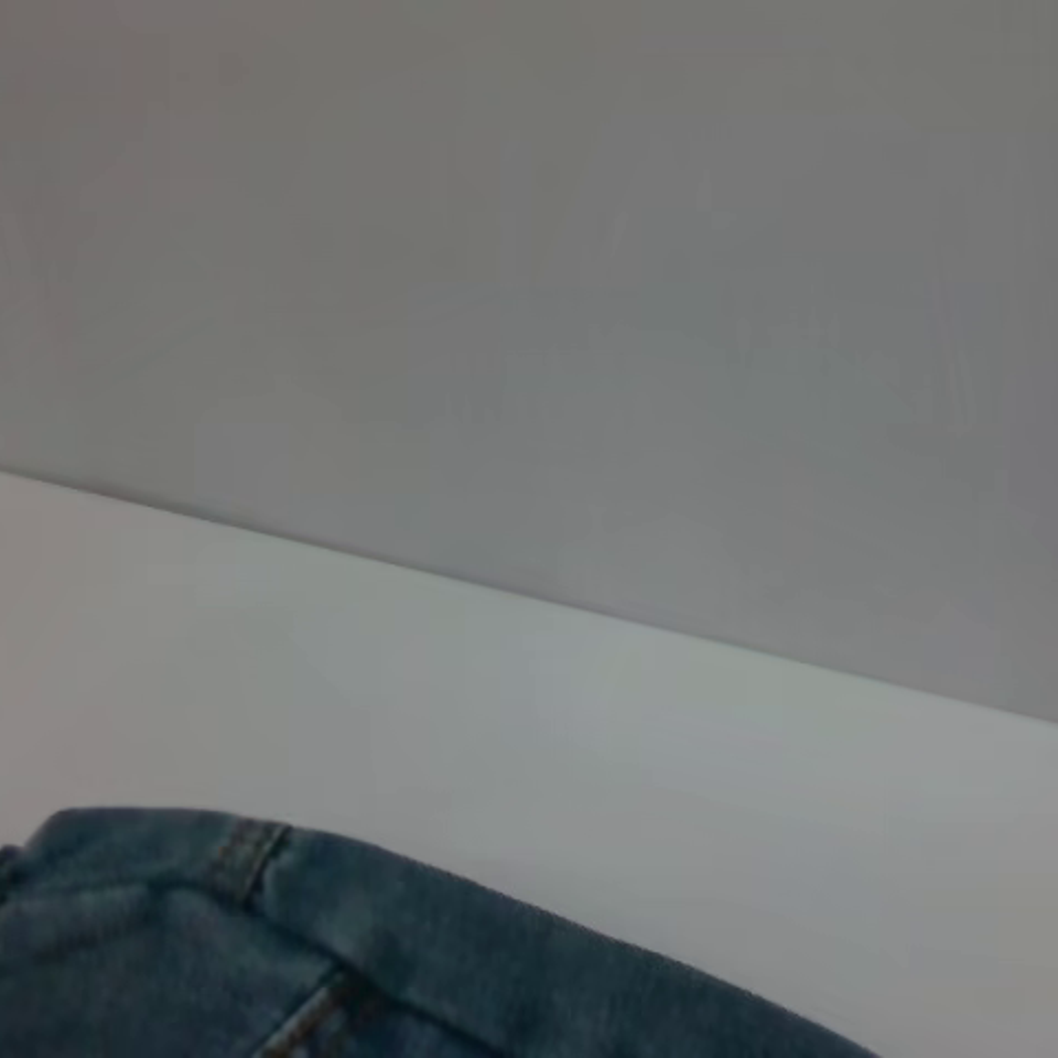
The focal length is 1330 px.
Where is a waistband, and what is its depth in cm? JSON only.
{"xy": [525, 981], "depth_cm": 31.3}
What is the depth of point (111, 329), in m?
0.540
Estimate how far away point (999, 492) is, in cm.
37.7
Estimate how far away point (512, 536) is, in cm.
48.9
